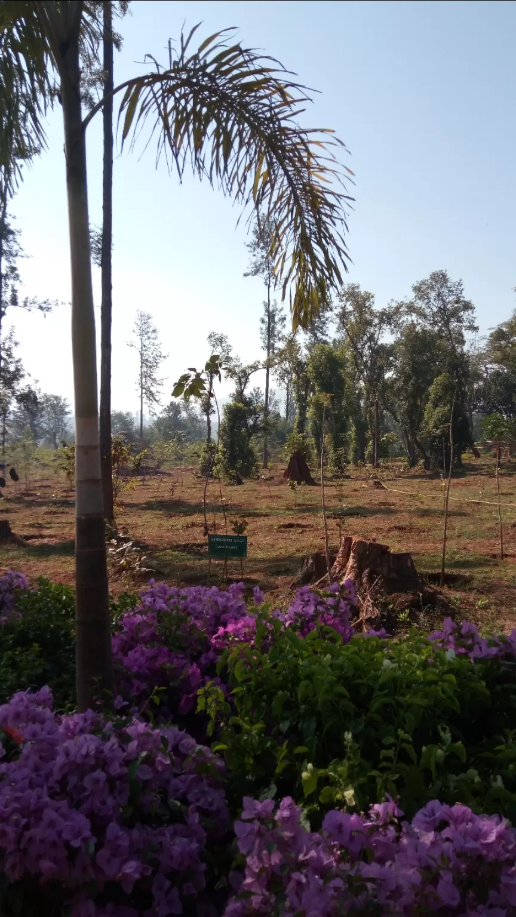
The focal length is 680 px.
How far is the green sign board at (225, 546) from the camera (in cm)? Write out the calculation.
Edge pixels: (208, 546), (247, 547)
Actual size ≈ 27.7 cm
Size in pixels = √((247 - 208)² + (547 - 546)²) = 39 px
Depth = focal length · actual size / size in pixels = 680 · 27.7 / 39 = 483.0 cm
